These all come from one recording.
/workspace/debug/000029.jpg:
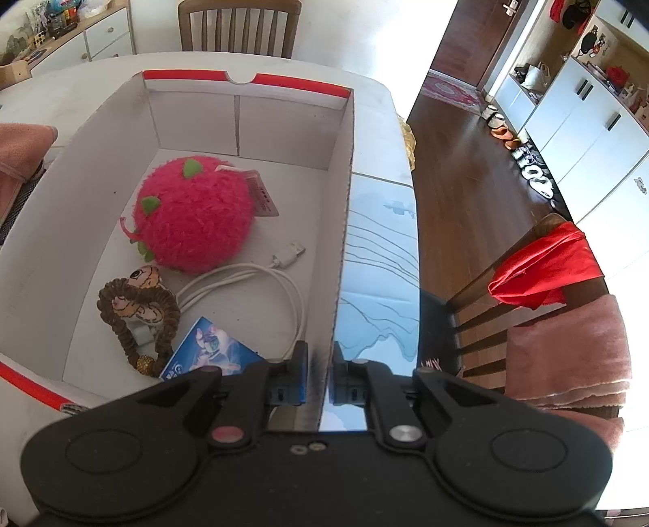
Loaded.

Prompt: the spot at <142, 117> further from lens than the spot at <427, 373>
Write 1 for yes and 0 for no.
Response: 1

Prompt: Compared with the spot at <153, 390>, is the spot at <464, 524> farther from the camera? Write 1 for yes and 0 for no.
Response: 0

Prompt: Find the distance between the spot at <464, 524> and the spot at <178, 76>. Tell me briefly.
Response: About 33.2 cm apart.

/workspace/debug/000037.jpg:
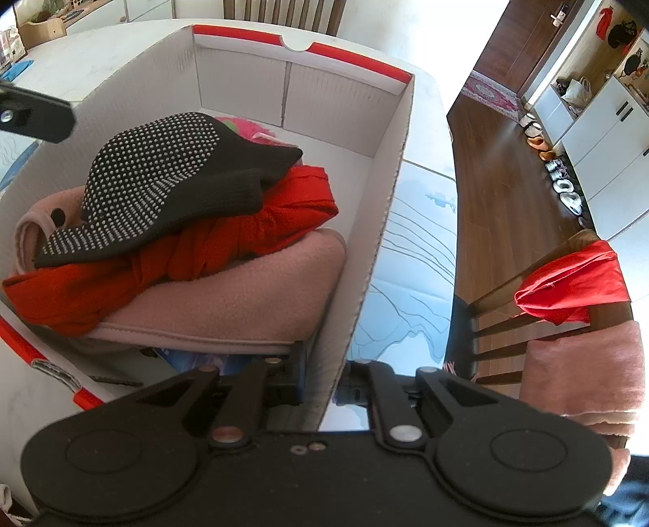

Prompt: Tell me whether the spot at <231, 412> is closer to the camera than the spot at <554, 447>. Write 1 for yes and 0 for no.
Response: 0

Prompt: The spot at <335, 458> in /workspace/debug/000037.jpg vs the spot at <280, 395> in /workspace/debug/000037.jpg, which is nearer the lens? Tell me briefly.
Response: the spot at <335, 458> in /workspace/debug/000037.jpg

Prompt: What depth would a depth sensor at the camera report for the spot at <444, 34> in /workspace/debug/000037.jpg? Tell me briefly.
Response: 38.5 cm from the camera.

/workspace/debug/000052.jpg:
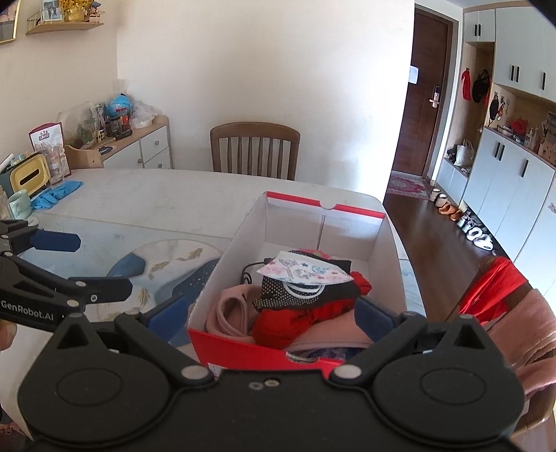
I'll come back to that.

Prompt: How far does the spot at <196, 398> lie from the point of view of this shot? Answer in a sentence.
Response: Its depth is about 4.7 cm.

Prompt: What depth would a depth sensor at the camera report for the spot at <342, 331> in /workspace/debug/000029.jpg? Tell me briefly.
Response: 12.1 cm.

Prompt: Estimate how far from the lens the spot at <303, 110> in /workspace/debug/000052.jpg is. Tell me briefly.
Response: Depth: 101.4 cm.

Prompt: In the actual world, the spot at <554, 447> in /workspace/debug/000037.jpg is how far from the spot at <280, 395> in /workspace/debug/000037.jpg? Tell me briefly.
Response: 7.7 cm or so.

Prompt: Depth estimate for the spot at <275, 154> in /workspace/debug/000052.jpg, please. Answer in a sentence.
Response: I'd estimate 110.7 cm.

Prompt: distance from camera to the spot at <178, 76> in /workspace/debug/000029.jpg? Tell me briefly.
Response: Approximately 20.5 cm.

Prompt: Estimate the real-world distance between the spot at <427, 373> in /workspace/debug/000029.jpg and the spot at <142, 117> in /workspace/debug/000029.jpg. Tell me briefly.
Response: Just about 31.7 cm.

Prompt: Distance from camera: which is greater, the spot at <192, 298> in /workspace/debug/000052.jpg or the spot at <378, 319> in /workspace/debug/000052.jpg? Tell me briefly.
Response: Probably the spot at <192, 298> in /workspace/debug/000052.jpg.

